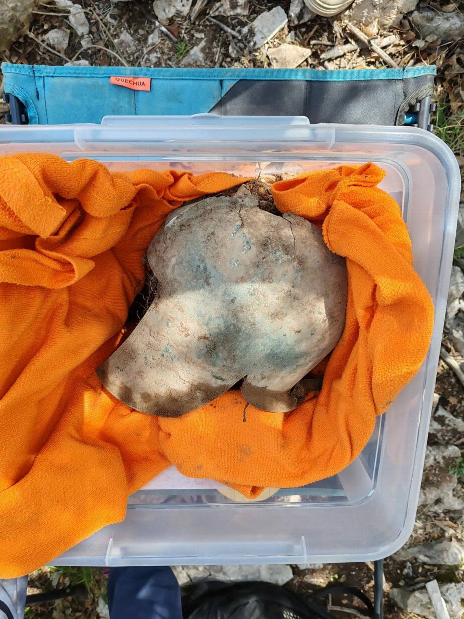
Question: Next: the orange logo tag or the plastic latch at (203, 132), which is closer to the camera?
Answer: plastic latch

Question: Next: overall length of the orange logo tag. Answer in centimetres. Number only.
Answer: 4.4

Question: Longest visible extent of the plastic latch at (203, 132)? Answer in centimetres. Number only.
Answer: 23.9

